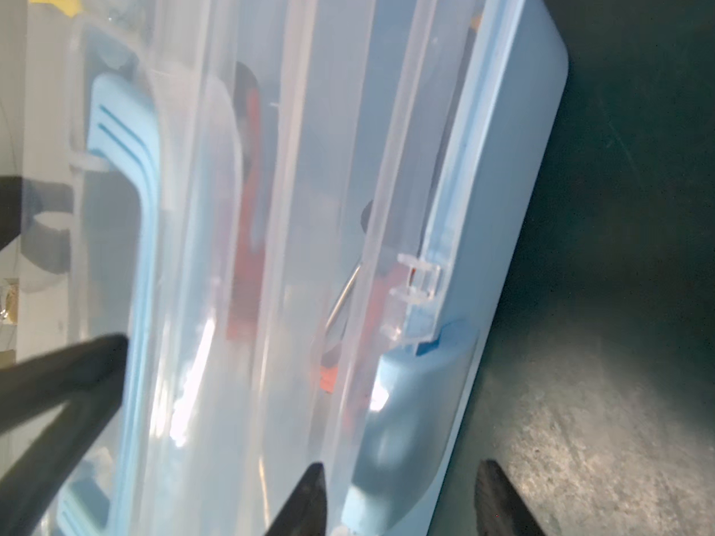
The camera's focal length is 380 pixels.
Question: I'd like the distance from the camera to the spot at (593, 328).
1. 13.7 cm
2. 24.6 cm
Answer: 1

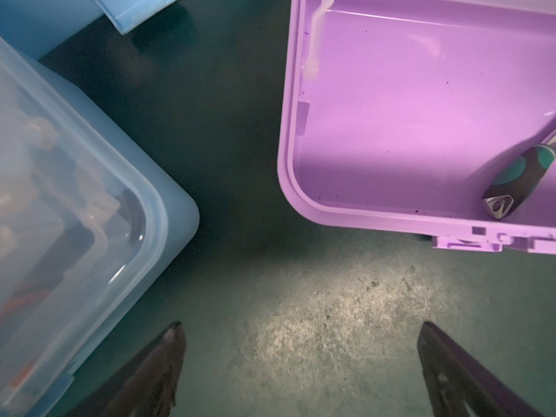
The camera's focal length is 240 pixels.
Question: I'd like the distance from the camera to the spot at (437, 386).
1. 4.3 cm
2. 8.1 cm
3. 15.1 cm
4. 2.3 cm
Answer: 2

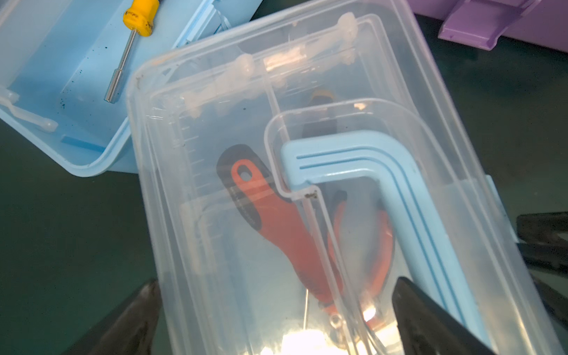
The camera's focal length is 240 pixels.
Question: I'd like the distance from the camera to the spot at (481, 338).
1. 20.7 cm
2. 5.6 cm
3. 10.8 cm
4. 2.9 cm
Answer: 3

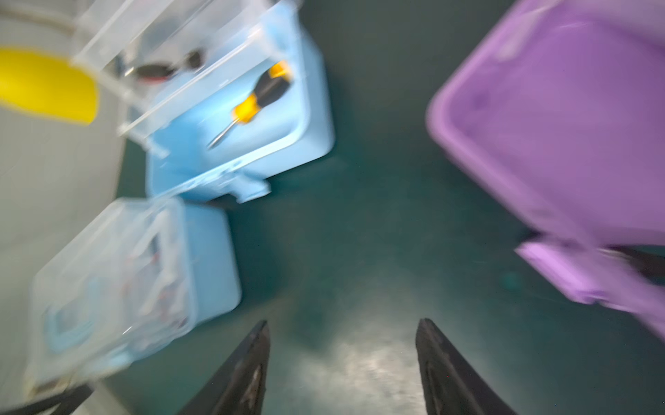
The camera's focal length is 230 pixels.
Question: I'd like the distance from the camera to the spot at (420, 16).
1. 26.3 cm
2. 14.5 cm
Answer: 1

